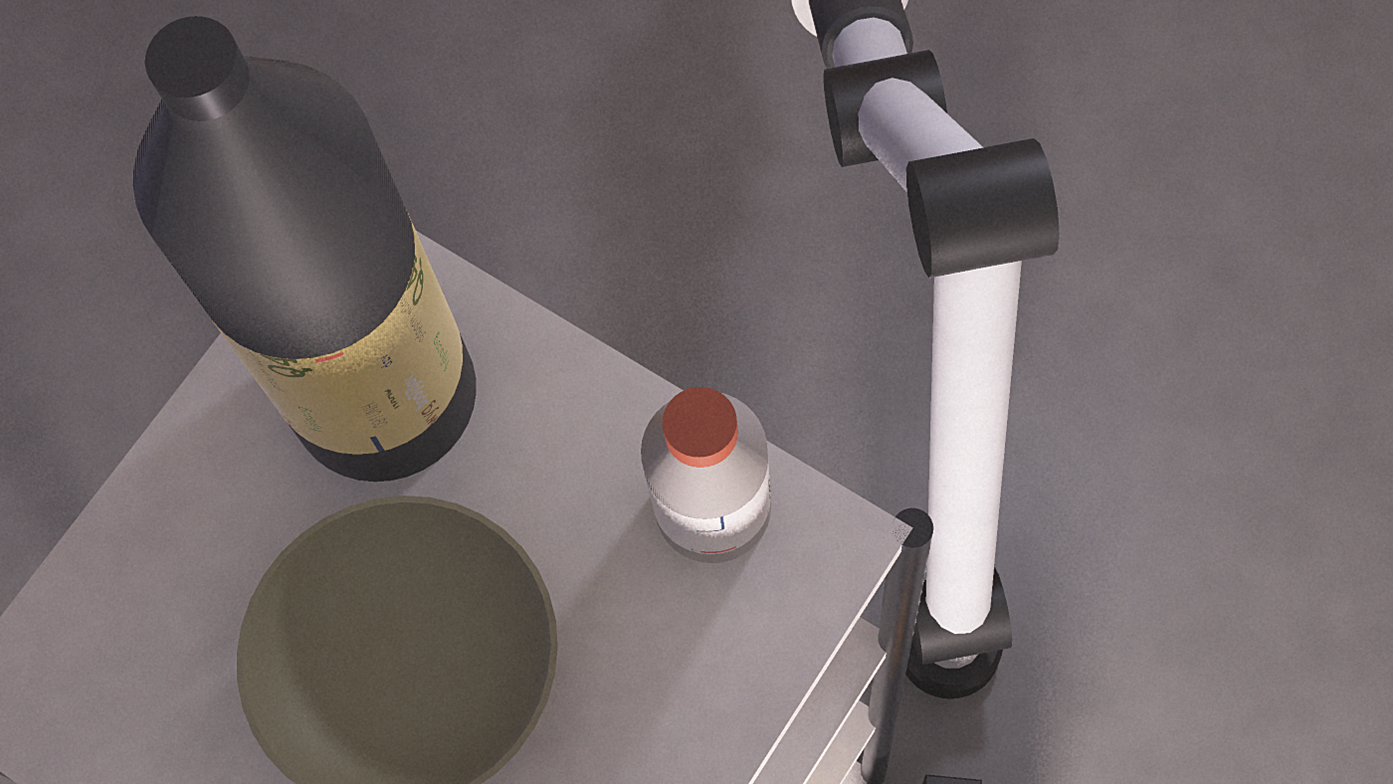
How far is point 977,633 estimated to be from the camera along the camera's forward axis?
1.42m

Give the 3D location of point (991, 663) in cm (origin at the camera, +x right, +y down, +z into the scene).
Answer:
(21.9, 20.2, 150.1)

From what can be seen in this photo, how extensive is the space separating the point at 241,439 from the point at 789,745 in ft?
1.13

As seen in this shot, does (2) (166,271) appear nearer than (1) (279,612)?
No

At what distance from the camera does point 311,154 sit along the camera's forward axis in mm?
696

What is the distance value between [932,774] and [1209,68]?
64.5cm

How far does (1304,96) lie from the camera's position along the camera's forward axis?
1.69 meters

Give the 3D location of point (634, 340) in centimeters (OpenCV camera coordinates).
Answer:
(-5.1, -4.2, 164.5)

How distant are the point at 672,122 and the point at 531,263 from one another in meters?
0.17

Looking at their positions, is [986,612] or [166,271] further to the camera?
[166,271]

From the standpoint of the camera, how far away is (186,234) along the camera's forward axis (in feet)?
2.31

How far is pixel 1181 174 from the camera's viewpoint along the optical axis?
1.67 m

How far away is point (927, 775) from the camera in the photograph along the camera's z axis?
146.9 cm

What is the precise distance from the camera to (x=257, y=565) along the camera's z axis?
0.92m

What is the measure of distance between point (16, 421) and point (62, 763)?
0.82m

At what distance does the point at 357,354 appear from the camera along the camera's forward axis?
2.601ft

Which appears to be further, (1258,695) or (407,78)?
(407,78)

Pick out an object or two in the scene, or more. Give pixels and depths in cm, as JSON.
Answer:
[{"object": "bowl", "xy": [397, 648], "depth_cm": 89.5}]
